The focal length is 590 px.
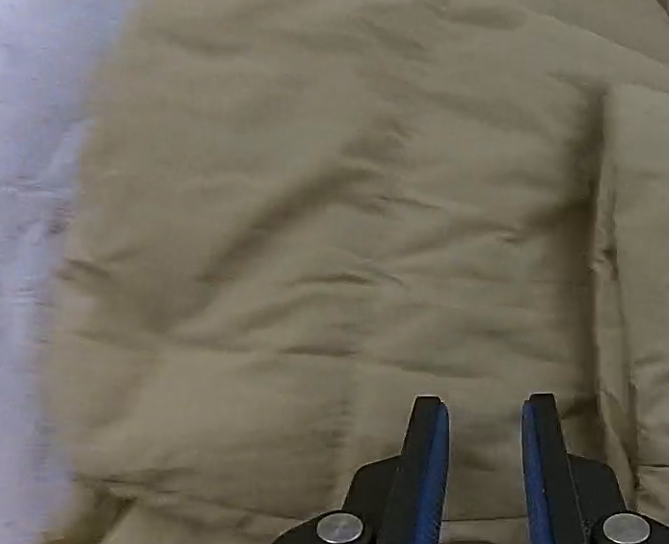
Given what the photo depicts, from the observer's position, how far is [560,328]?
5.65 inches

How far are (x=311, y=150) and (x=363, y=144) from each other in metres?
0.014

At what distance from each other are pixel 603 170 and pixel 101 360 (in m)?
0.149

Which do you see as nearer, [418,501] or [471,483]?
[418,501]

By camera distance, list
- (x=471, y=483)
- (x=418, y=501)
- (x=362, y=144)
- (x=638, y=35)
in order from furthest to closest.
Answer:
(x=638, y=35) → (x=362, y=144) → (x=471, y=483) → (x=418, y=501)

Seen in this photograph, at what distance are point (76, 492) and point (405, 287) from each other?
0.368ft

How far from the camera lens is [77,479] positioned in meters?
0.155

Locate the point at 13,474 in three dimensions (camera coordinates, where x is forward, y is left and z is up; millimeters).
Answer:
(166, 109, -64)

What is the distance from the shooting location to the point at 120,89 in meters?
0.157

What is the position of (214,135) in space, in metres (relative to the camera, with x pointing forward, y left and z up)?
(0.154, 0.033, 0.036)

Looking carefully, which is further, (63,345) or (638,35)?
(638,35)

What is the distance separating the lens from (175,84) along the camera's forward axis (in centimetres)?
15.7

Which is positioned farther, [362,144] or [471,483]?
[362,144]

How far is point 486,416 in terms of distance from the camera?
0.137 meters

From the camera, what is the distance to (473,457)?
135 mm

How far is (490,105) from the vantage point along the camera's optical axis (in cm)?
15.9

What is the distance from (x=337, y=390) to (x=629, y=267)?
0.276 feet

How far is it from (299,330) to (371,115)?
61 mm

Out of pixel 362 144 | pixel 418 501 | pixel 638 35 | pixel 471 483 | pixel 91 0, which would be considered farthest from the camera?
pixel 91 0

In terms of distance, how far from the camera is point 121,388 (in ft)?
0.473

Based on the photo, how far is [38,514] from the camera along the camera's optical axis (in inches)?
6.33

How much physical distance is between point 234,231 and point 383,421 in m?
0.059

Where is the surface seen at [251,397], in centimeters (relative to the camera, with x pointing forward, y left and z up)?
(14.0, 2.1, -3.0)
